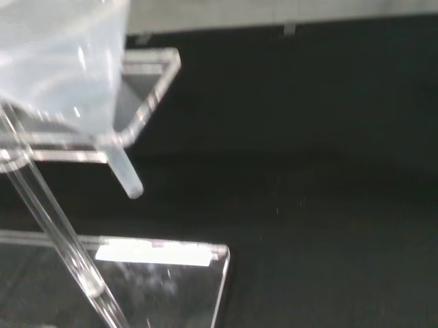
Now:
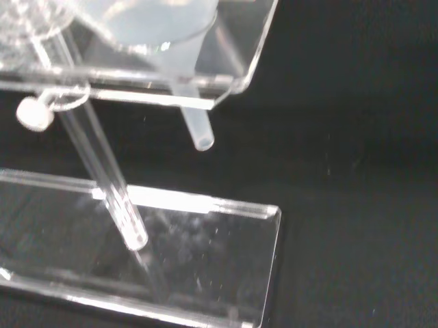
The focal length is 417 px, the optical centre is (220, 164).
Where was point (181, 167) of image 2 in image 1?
[139, 214]
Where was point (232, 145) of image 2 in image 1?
[187, 191]
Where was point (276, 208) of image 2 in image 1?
[225, 247]
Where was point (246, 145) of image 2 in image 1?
[201, 190]
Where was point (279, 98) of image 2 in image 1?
[232, 145]
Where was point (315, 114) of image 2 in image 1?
[264, 158]
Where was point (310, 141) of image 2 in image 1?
[259, 183]
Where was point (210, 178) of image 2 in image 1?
[166, 223]
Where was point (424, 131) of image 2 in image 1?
[361, 168]
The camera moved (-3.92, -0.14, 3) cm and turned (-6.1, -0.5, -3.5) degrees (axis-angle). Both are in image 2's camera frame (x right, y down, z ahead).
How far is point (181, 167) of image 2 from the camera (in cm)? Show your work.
Match in image 1: (139, 214)
Lens distortion: small
Corrected for the turn = (139, 214) rotated by (6.1, 0.5, 3.5) degrees = (142, 164)
Shift in x = 142 - 181 = -39 px
Pixels from centre = 142 - 220 = -78 px
Depth = (focal length * move right - pixels from centre * move ahead) / shift = (417 * (-3.92) - (-78) * 3) / (-39) = (-1634.64 - (-234)) / (-39) = -1400.64 / (-39) = 35.9 cm
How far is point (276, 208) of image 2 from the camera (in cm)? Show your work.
Match in image 1: (225, 247)
Lens distortion: small
Corrected for the turn = (225, 247) rotated by (6.1, 0.5, 3.5) degrees = (225, 202)
Shift in x = 225 - 276 = -51 px
Pixels from centre = 225 - 220 = 5 px
Depth = (focal length * move right - pixels from centre * move ahead) / shift = (417 * (-3.92) - 5 * 3) / (-51) = (-1634.64 - 15) / (-51) = -1649.64 / (-51) = 32.3 cm
